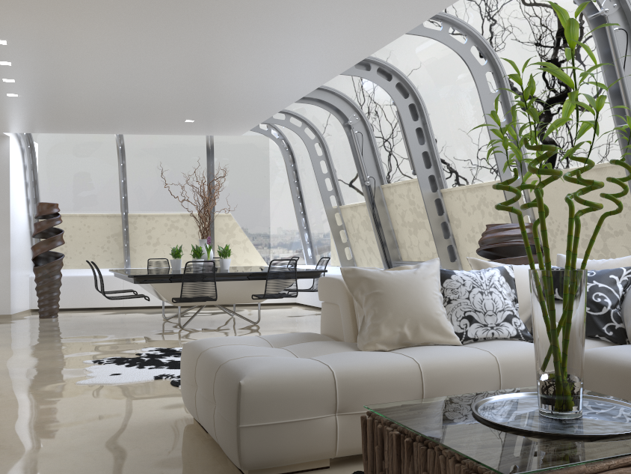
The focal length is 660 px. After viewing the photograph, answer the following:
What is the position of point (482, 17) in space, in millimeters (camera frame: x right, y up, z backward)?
(1558, 2042, -6149)

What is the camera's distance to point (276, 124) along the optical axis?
37.9ft

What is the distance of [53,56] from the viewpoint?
6.41m

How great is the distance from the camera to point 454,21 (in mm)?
6332

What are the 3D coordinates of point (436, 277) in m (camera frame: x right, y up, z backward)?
(0.70, -0.23, -3.84)

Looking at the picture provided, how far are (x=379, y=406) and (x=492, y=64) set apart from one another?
16.1 feet

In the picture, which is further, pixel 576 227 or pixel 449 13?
pixel 449 13

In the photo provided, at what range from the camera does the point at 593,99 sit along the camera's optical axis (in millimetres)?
2237

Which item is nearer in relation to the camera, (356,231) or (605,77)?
(605,77)

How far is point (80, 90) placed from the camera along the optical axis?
778cm

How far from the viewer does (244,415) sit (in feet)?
9.45

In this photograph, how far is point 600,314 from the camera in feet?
12.4

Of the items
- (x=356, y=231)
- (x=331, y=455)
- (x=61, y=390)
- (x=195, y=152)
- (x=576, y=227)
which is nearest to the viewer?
(x=576, y=227)

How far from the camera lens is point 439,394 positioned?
3.24m

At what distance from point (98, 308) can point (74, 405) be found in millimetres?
8048

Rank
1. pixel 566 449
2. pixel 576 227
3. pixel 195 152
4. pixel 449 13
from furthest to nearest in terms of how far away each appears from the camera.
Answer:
1. pixel 195 152
2. pixel 449 13
3. pixel 576 227
4. pixel 566 449

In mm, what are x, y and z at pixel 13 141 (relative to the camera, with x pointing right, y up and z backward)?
(-4920, 1549, -10956)

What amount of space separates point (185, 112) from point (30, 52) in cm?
290

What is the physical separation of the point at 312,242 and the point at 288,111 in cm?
297

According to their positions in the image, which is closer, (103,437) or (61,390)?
(103,437)

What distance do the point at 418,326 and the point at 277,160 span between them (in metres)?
8.96

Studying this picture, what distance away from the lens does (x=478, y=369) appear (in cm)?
333

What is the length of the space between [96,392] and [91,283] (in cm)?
733
